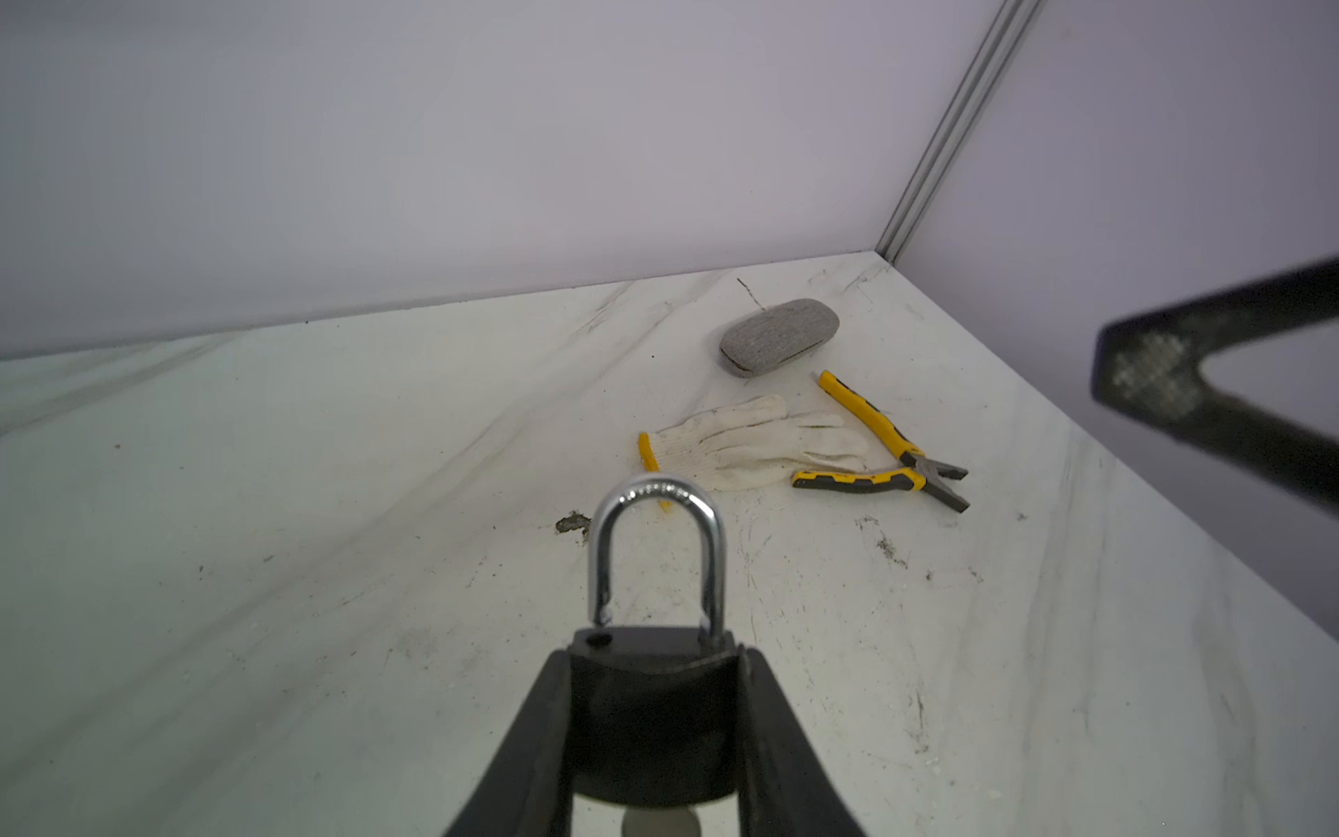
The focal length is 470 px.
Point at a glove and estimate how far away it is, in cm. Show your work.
Pixel: (754, 441)
Edges: (749, 399), (762, 487)
Size in the image = sqrt((762 - 749)**2 + (487 - 399)**2) = 89 px
Actual size ~ 8.4 cm
Depth = focal length * actual size / size in the image = 470 * 8.4 / 89 = 44.4 cm
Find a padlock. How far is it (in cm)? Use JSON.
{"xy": [653, 731], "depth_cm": 8.5}
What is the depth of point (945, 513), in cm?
42.3
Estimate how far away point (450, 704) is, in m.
0.269
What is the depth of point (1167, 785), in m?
0.308
